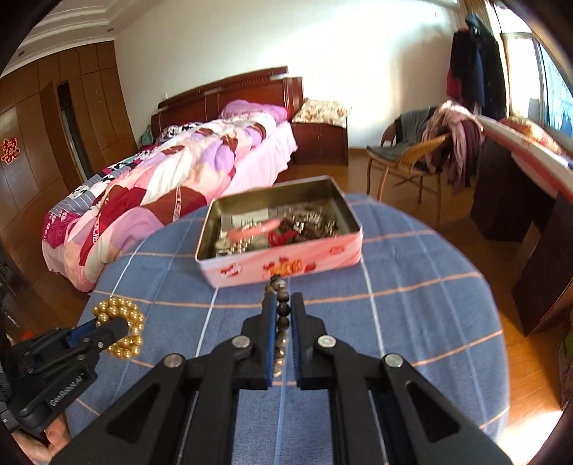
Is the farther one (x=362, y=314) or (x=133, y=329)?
(x=362, y=314)

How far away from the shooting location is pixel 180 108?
213.7 centimetres

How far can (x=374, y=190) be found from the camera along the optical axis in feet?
5.053

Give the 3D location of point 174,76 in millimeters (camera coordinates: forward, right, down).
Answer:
(1984, -1362, -2183)

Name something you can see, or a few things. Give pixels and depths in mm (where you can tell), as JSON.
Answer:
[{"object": "dark bead bracelet", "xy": [281, 311]}, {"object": "open pink tin", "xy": [287, 265], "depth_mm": 248}, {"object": "dark desk", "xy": [530, 200]}]

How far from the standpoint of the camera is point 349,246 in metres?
0.238

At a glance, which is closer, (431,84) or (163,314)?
(163,314)

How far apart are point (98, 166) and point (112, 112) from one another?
35.22 inches

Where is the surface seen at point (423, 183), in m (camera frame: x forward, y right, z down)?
(1.332, 1.067, -0.451)

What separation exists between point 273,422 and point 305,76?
253.7cm

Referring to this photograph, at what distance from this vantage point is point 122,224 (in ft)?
1.801

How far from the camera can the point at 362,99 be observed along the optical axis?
5.940 feet

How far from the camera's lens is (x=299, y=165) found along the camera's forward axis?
213.2cm

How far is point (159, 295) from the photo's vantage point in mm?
265

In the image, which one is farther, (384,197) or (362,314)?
(384,197)

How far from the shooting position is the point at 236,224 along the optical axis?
35.8cm

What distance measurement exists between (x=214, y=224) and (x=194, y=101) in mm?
2556

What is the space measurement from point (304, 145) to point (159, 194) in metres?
1.596
